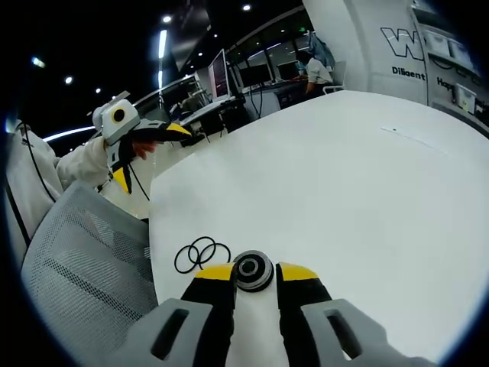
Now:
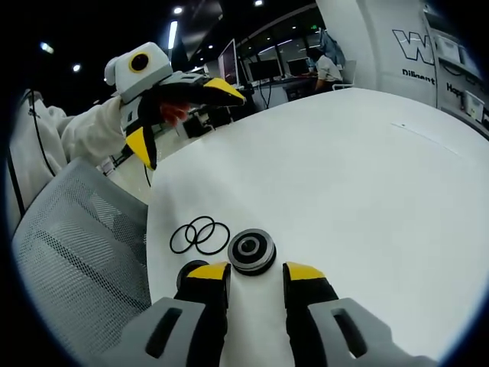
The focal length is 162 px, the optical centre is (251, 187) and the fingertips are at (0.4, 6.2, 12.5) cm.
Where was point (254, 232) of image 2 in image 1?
[253, 254]
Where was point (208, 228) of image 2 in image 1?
[209, 248]
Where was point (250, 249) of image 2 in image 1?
[250, 270]
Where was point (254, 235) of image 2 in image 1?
[253, 257]
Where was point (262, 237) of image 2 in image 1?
[260, 258]
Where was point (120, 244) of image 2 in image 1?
[126, 265]
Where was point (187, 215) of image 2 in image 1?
[188, 233]
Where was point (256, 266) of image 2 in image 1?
[256, 285]
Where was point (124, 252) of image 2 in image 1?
[131, 272]
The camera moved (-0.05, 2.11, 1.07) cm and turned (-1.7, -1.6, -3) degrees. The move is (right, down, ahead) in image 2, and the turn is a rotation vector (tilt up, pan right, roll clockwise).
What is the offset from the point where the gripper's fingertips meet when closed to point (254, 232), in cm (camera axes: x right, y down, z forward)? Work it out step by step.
In image 1: (253, 254)
Lens distortion: too large to triangulate
Depth ≈ 14.5 cm
Right of the camera = (x - centre x) · depth / focal length = (254 - 251) · 14.5 / 162 = 0.3 cm
Down from the camera = (y - centre y) · depth / focal length = (232 - 187) · 14.5 / 162 = 4.0 cm
From the fingertips = (right, down, depth) - fingertips = (0.3, 4.0, 14.5) - (0.4, 6.2, 12.5) = (-0.1, -2.2, 2.0) cm
Would closing now pinch that exact spot? no
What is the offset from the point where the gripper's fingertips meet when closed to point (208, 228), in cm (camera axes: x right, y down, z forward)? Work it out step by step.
In image 1: (209, 248)
Lens distortion: too large to triangulate
Depth ≈ 19.2 cm
Right of the camera ≈ -5.3 cm
Down from the camera ≈ 5.0 cm
From the fingertips = (right, down, depth) - fingertips = (-5.3, 5.0, 19.2) - (0.4, 6.2, 12.5) = (-5.7, -1.2, 6.7) cm
Would closing now pinch that exact spot? no
